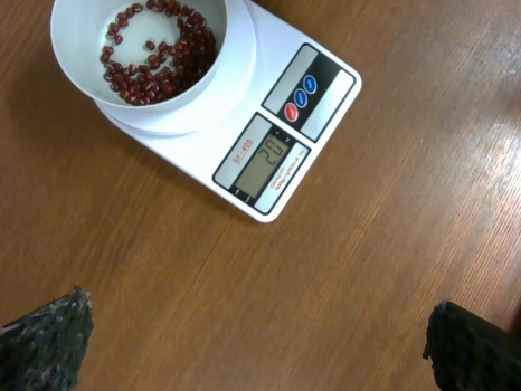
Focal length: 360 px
- Is the white bowl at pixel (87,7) within a radius of 43 centimetres around the gripper fingertips?
- yep
- Left or right: which way must the jaws travel to line up with the scale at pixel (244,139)?
- left
- Fingertips to the grey LCD display, what's the distance? A rough figure will do.
- around 21 centimetres
- How much more must the gripper move forward for its fingers to be level with the scale? A rough figure will do.
- around 21 centimetres
